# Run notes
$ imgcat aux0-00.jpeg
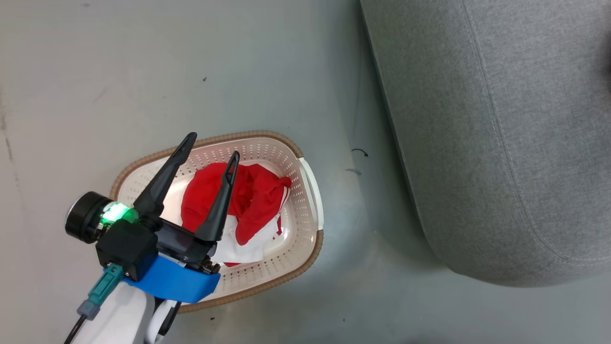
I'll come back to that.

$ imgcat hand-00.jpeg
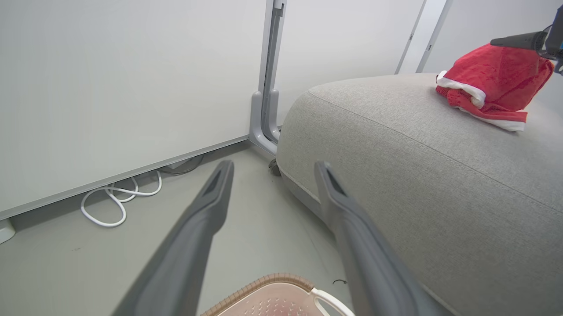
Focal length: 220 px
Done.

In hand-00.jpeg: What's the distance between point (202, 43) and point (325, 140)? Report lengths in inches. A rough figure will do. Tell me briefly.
About 15 inches apart.
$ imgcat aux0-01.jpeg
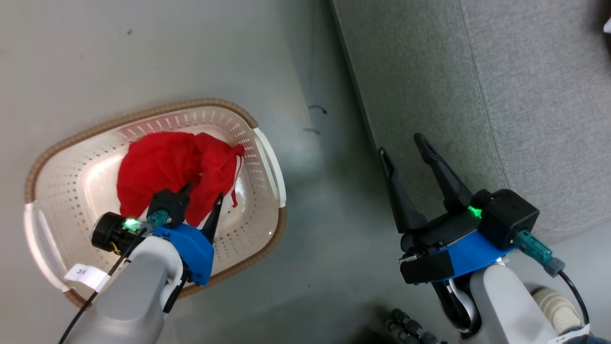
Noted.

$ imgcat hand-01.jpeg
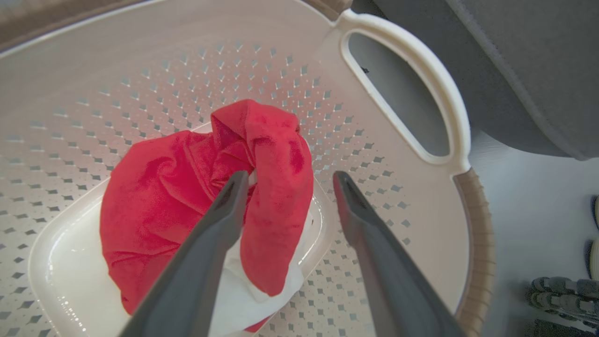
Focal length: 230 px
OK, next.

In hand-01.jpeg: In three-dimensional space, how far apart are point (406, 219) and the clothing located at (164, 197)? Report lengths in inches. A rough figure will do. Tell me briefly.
roughly 7 inches
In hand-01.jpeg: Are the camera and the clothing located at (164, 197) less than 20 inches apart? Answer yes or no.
Yes
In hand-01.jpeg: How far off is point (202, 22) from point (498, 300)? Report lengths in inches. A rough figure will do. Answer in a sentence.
The distance is about 19 inches.
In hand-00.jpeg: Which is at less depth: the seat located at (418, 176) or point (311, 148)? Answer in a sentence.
It's the seat located at (418, 176).
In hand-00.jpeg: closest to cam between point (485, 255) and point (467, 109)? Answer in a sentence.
I'd say point (485, 255).
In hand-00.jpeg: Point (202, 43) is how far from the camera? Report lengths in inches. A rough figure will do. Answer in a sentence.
I'd say 21 inches.
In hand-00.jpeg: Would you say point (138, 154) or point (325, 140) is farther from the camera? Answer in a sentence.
It would be point (138, 154).
